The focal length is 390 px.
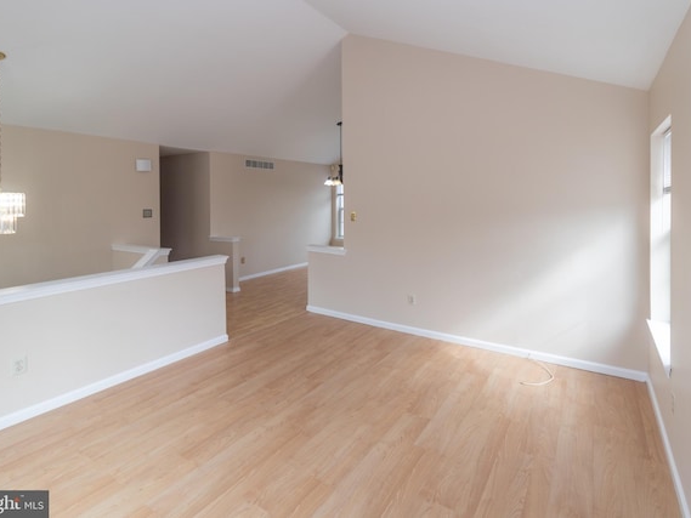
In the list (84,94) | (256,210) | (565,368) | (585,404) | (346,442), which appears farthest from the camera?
(256,210)

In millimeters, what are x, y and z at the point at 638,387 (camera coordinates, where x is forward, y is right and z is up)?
(3172, 2447, -1077)

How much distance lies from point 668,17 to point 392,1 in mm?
1955

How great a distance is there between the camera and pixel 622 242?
327 cm

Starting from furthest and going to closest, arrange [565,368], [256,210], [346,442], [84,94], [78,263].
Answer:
[256,210]
[78,263]
[84,94]
[565,368]
[346,442]

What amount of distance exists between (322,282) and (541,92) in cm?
334

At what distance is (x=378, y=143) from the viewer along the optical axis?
4634 millimetres

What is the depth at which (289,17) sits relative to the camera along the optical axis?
160 inches

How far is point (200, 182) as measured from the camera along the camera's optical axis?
23.8ft

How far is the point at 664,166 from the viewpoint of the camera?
298 cm

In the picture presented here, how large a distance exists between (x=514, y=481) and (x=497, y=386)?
1.19 m

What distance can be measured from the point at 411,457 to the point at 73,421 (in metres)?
2.31

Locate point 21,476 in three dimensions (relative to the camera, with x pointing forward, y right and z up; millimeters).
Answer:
(2151, -1775, -1192)

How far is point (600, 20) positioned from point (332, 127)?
19.0 ft

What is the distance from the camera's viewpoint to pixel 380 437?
8.28ft

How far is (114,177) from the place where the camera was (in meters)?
5.87

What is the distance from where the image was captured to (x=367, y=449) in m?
2.39

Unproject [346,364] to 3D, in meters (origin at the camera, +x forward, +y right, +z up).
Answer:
(3.70, 0.01, -1.01)

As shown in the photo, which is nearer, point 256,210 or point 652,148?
point 652,148

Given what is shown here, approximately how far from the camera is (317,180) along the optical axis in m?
9.67

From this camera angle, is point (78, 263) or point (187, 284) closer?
point (187, 284)

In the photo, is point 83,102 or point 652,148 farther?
point 83,102

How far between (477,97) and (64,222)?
553cm
